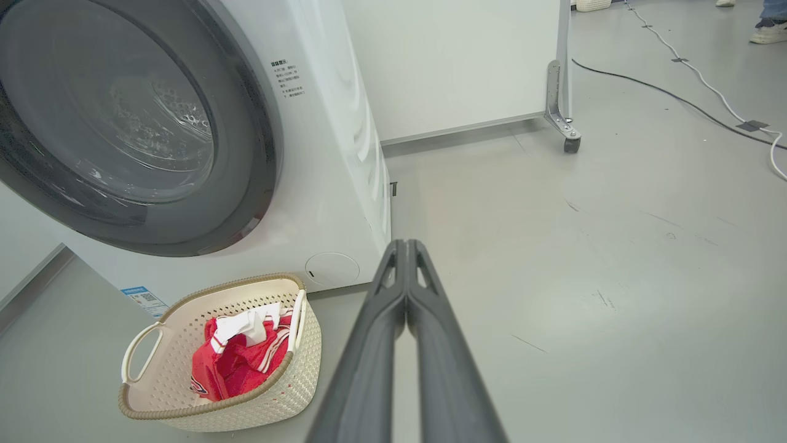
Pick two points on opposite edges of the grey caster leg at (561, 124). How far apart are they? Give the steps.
Physical span ≈ 24.2 cm
Edge pixels: (547, 75), (570, 152)
Span in the image = √((570 - 547)² + (152 - 75)²) = 80 px
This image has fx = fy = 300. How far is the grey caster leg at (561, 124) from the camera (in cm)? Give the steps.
Distance = focal length × physical span / span in the image = 300 × 24.2 / 80 = 90.8 cm
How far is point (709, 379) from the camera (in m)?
0.387
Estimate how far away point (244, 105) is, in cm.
34.8
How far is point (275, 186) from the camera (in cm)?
42.6
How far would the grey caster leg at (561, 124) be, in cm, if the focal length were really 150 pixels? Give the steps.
Distance = focal length × physical span / span in the image = 150 × 24.2 / 80 = 45.4 cm
